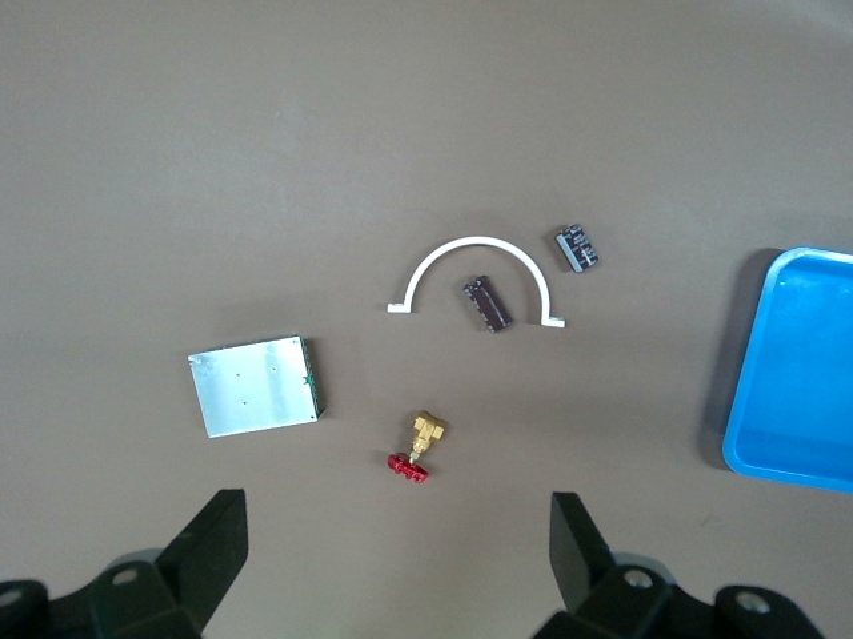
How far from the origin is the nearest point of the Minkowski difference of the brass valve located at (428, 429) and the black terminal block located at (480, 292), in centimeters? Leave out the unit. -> 12.2
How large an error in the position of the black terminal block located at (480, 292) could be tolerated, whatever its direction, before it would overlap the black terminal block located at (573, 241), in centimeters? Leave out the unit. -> 8.3
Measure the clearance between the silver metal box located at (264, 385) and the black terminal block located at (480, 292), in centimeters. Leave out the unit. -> 18.5
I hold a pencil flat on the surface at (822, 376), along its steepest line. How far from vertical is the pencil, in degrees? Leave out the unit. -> 89
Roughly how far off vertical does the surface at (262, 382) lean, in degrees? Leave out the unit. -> 89
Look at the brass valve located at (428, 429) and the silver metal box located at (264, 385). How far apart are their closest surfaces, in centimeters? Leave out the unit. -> 10.8
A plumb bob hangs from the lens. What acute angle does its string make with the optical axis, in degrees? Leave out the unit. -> 8
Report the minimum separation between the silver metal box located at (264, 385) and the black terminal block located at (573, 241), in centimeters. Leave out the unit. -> 29.7
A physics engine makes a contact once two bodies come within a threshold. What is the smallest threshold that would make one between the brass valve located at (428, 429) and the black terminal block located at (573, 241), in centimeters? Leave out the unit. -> 22.8
